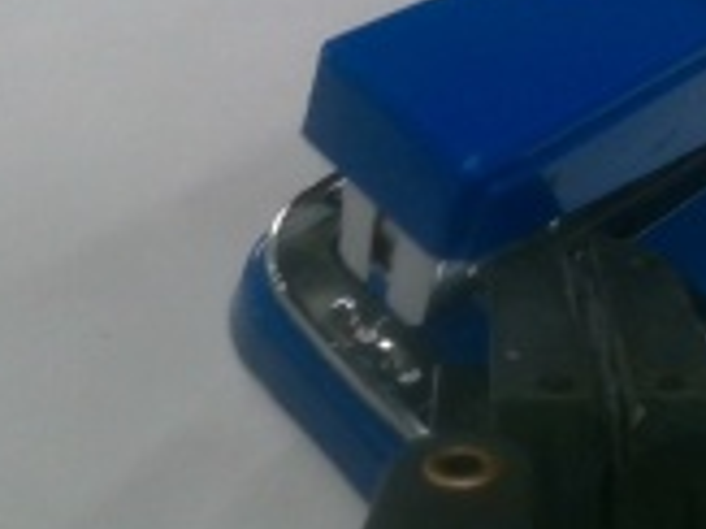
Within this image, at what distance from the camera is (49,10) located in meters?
0.182

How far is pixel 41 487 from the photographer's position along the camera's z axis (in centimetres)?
12.3

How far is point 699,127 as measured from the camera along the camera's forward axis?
9.7cm

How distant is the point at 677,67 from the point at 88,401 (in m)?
0.088

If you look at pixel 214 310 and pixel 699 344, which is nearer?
pixel 699 344

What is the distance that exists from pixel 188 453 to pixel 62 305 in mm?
31

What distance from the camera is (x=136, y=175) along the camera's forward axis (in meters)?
0.157

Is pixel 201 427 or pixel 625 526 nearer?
pixel 625 526

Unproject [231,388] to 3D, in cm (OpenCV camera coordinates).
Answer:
(-1.6, 1.7, 13.3)

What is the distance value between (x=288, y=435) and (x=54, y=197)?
0.056 m

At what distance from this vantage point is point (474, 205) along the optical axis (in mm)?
89

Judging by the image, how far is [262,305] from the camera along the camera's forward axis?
0.130m

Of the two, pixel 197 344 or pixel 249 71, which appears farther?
pixel 249 71

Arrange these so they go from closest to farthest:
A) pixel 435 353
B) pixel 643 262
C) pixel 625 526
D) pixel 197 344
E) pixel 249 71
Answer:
1. pixel 625 526
2. pixel 643 262
3. pixel 435 353
4. pixel 197 344
5. pixel 249 71

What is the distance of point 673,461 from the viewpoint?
7.2 cm

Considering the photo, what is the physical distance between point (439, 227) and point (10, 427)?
2.71 inches

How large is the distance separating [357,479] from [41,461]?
4.0 cm

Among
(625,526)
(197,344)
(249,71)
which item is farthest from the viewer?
(249,71)

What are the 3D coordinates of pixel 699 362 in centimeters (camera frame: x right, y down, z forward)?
(3.0, 0.8, 7.8)

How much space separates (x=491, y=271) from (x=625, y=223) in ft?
0.086

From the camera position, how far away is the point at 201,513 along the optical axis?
12.2 centimetres

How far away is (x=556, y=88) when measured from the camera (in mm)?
91

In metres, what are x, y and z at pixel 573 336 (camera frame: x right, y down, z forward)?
(0.020, 0.006, 0.082)
